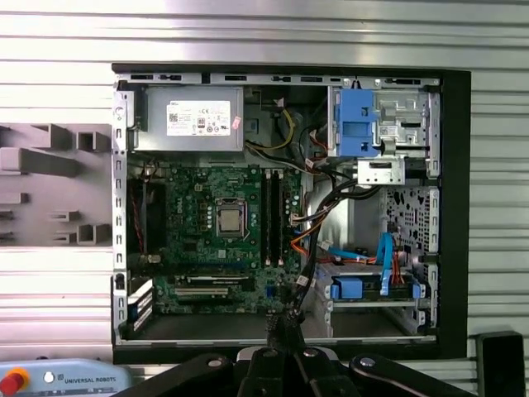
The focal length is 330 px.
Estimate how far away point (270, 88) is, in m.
0.413
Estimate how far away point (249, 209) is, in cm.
54.8
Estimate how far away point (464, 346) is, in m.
0.408
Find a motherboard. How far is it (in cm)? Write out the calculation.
Pixel: (230, 260)
Edges: (225, 312), (230, 167)
Span in the image = sqrt((230 - 225)^2 + (312 - 167)^2) = 145 px
Physical span ≈ 24.2 cm
Distance = focal length * physical span / span in the image = 330 * 24.2 / 145 = 55.1 cm
